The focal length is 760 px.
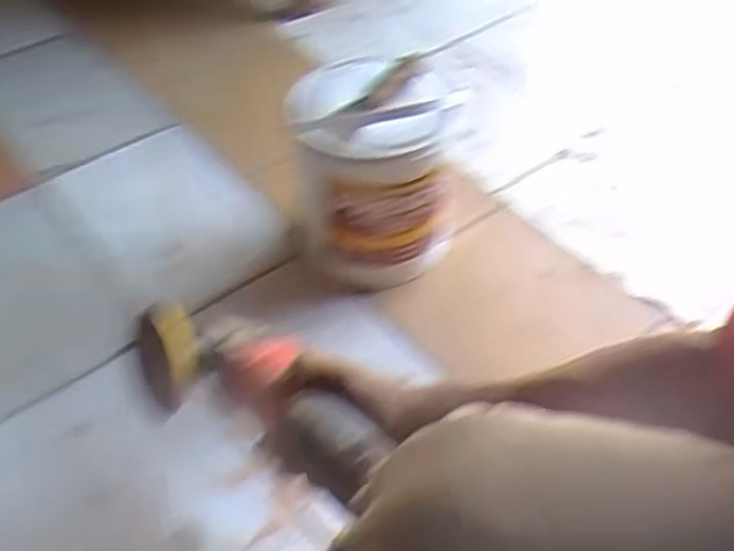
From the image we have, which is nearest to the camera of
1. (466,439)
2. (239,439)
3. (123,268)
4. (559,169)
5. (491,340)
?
(466,439)

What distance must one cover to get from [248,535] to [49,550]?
6.77 inches

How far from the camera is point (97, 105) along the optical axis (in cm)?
99.2

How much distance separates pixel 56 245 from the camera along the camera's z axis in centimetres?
92.1

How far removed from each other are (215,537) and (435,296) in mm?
355

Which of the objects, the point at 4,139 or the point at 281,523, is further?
the point at 4,139

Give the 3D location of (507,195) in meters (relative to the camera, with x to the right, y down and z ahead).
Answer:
(0.186, -0.105, 1.002)

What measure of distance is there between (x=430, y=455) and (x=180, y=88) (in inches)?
30.61

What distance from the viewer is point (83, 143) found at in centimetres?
108.3

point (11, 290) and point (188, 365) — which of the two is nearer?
point (188, 365)

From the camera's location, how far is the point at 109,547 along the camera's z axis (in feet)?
2.20

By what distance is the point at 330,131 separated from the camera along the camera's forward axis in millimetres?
713

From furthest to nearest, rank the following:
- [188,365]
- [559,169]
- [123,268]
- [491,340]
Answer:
[559,169] > [123,268] > [491,340] > [188,365]

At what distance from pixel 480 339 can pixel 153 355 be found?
371mm

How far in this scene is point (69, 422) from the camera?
29.68 inches

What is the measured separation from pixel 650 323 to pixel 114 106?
0.71m

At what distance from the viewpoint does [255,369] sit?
606 mm

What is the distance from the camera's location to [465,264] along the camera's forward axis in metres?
0.90

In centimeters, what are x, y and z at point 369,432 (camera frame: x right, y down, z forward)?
(0.2, 11.3, 55.0)

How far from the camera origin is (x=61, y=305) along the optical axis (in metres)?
0.94

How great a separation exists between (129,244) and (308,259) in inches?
9.93

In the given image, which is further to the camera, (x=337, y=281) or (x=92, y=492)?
(x=337, y=281)

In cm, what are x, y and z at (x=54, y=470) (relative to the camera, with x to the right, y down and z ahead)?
(-28.9, 18.1, 71.7)
